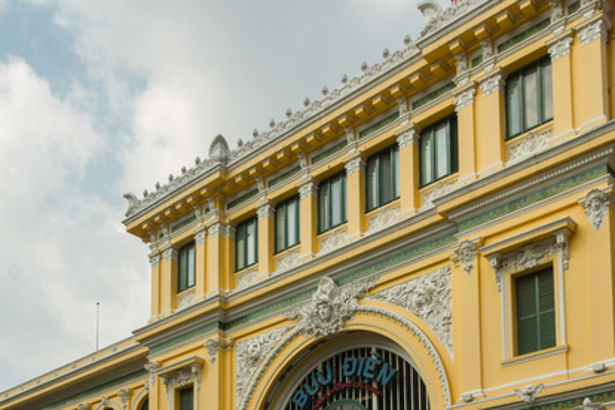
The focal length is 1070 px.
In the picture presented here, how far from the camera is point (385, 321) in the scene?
28114 millimetres

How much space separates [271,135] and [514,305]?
11472 mm

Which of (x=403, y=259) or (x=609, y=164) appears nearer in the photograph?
(x=609, y=164)

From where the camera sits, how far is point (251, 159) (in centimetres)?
3389

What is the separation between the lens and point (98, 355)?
1631 inches

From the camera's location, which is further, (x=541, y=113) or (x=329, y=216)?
(x=329, y=216)

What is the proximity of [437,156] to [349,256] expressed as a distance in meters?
3.62

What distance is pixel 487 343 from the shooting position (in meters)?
24.9

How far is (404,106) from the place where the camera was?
29.6 m

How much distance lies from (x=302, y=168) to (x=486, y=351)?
392 inches

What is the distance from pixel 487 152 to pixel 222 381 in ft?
37.7

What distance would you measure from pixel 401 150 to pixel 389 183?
1.07 metres

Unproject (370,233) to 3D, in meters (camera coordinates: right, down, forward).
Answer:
(1.70, 0.79, 28.99)

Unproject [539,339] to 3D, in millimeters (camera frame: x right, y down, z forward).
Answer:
(5206, 3016, 24079)

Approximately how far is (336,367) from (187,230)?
871 centimetres

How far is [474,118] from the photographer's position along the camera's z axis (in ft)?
89.6

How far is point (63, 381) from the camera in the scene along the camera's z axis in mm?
43015

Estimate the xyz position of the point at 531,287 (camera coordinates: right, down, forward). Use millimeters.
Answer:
(5140, 1901, 24762)

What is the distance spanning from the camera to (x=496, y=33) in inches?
1068

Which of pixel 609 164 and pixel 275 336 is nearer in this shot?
pixel 609 164

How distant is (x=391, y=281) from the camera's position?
93.0ft
